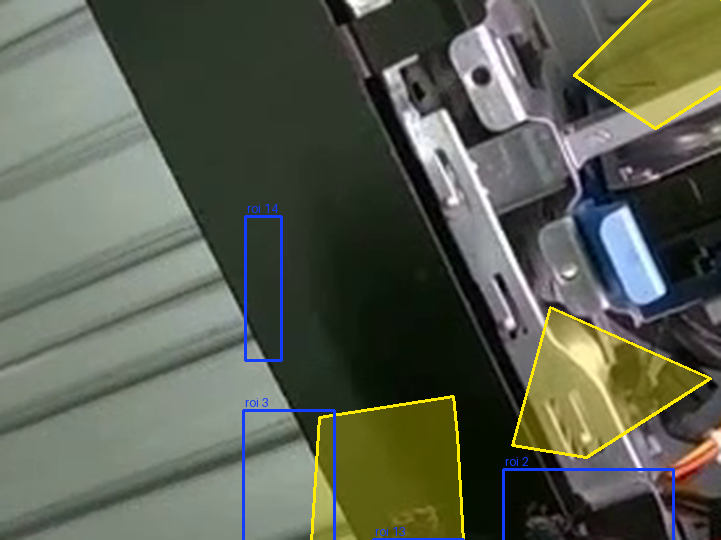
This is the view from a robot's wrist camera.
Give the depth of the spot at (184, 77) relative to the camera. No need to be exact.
About 16 cm.

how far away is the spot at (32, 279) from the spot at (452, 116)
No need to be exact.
About 25 cm apart.

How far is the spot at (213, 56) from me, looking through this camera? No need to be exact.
The camera is 16 cm from the spot at (213, 56).

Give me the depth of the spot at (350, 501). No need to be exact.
Maybe 18 cm.

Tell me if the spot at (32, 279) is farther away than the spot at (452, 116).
yes

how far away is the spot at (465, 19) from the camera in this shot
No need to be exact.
Maybe 16 cm.

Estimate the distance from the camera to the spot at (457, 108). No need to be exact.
It's about 17 cm away.

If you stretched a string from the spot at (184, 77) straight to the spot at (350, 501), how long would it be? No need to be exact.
Estimated: 8 cm.

